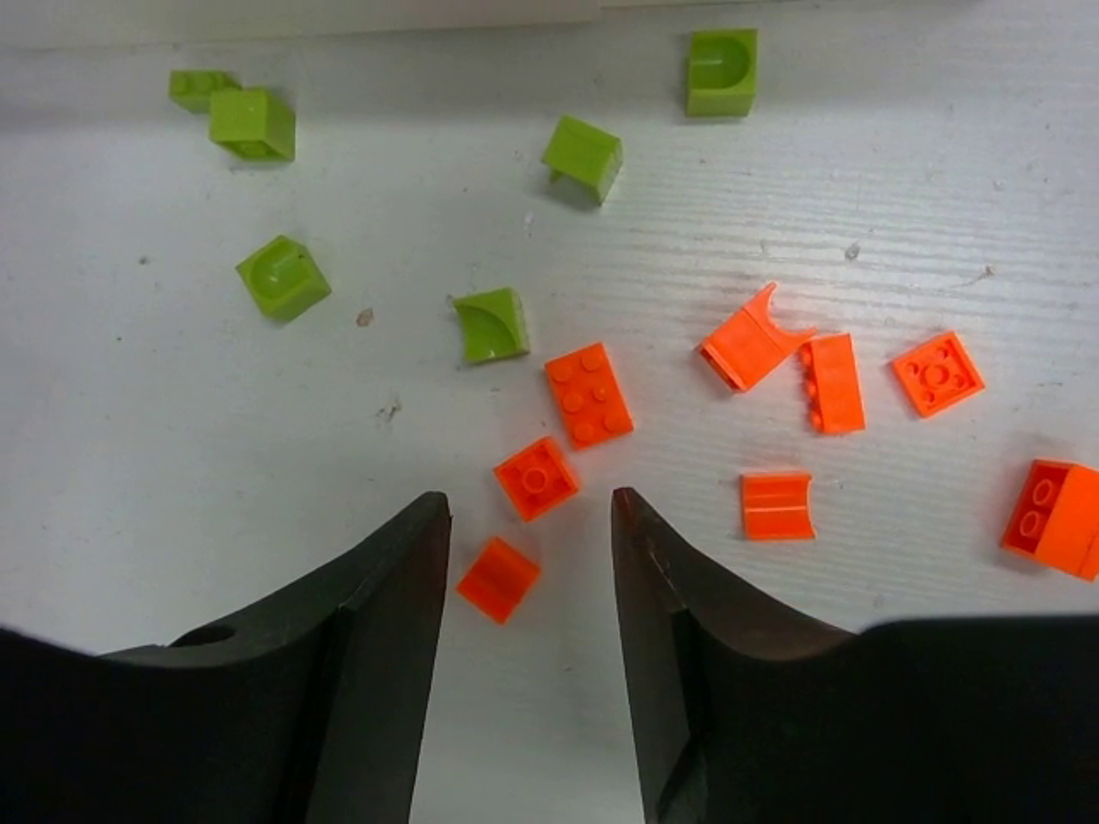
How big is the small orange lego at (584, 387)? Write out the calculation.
True size: about 2.3 cm
Edge pixels: (572, 354), (604, 439)
Size in pixels = sqrt((604 - 572)^2 + (439 - 354)^2) = 91 px
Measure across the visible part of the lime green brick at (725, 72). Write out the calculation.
True size: about 1.7 cm
Edge pixels: (687, 72), (756, 72)
Size in pixels = 756 - 687 = 69 px
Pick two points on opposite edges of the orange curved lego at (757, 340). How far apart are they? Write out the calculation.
True size: about 1.6 cm
Edge pixels: (734, 314), (778, 364)
Size in pixels = sqrt((778 - 734)^2 + (364 - 314)^2) = 67 px
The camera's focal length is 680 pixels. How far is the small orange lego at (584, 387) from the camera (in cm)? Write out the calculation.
Distance from the camera = focal length * true size / size in pixels = 680 * 2.3 / 91 = 17.2 cm
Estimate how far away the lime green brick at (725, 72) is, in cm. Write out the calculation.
Distance from the camera = focal length * true size / size in pixels = 680 * 1.7 / 69 = 16.8 cm
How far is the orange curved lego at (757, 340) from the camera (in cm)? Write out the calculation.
Distance from the camera = focal length * true size / size in pixels = 680 * 1.6 / 67 = 16.2 cm
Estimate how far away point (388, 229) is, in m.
0.186
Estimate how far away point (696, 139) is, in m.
0.175
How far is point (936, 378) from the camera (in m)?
0.166
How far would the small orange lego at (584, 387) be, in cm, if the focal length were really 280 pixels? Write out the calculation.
Distance from the camera = focal length * true size / size in pixels = 280 * 2.3 / 91 = 7.1 cm
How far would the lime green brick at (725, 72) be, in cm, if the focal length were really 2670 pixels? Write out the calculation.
Distance from the camera = focal length * true size / size in pixels = 2670 * 1.7 / 69 = 65.8 cm
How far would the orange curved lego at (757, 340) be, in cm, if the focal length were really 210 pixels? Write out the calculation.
Distance from the camera = focal length * true size / size in pixels = 210 * 1.6 / 67 = 5.0 cm
